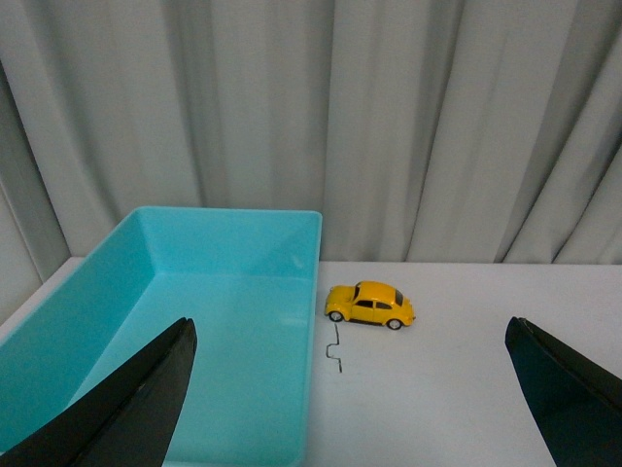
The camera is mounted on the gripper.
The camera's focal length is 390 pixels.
Input: Camera distance of the yellow beetle toy? If something is missing from the image, reply "missing".
Output: roughly 0.451 metres
Input: Which one is farther, camera-wise: point x=313, y=201 or point x=211, y=351?
Output: point x=313, y=201
Input: Tell me the distance between the camera and point x=60, y=142.
Output: roughly 0.474 metres
